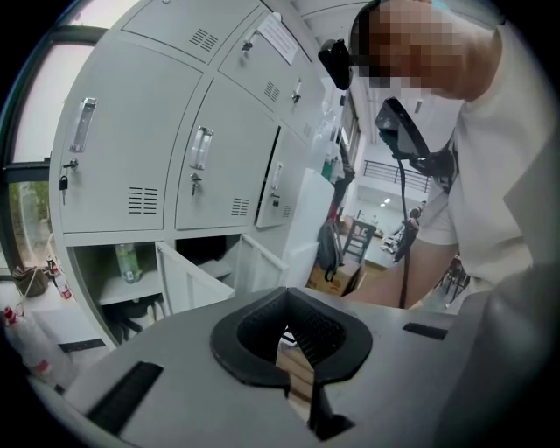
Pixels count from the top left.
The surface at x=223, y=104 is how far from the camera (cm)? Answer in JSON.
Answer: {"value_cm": 28.0}
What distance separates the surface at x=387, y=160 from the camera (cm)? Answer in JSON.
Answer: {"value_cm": 472.9}
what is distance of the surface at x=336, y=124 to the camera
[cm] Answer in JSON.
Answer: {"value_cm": 190.0}
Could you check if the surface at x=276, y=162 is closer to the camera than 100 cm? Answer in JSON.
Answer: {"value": true}
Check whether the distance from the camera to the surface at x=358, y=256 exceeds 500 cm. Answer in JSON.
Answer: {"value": false}
